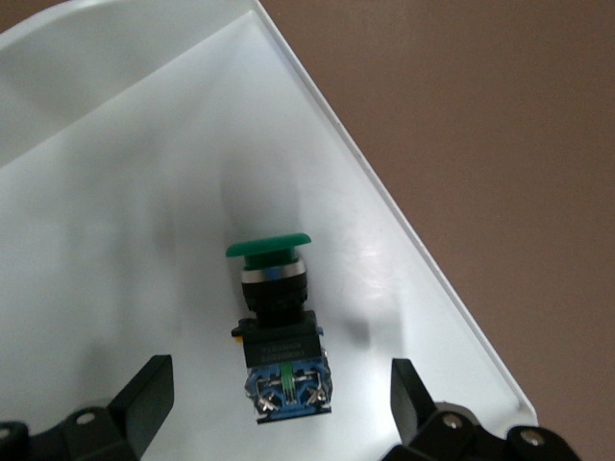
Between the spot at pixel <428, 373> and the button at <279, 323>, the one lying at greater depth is the spot at pixel <428, 373>.
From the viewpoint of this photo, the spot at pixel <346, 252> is 7.8 inches away.
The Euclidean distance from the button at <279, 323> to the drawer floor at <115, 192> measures 4.4 inches.
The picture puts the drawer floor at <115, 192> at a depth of 7.7 inches.
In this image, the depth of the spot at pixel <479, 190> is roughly 8.4 inches.
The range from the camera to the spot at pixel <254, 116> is 7.7 inches.
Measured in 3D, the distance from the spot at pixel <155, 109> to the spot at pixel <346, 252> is 5.0 inches.
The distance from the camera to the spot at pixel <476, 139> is 8.4 inches.
